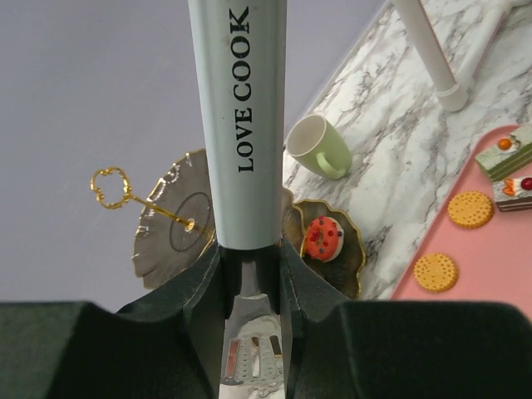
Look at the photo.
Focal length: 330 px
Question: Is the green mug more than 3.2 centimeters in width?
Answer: Yes

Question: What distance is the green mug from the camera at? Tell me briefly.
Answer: It's about 56.3 centimeters away.

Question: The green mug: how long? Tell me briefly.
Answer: Roughly 12.0 centimeters at its longest.

